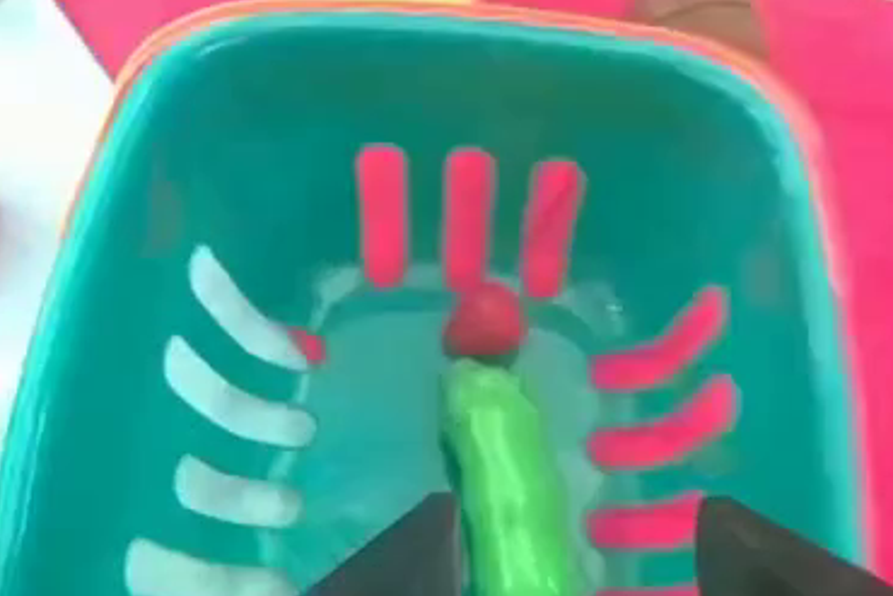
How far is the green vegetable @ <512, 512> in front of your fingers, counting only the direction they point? 10.2 centimetres
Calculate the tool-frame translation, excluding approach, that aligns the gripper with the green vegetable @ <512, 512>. Left: 0.6 centimetres and down: 4.7 centimetres
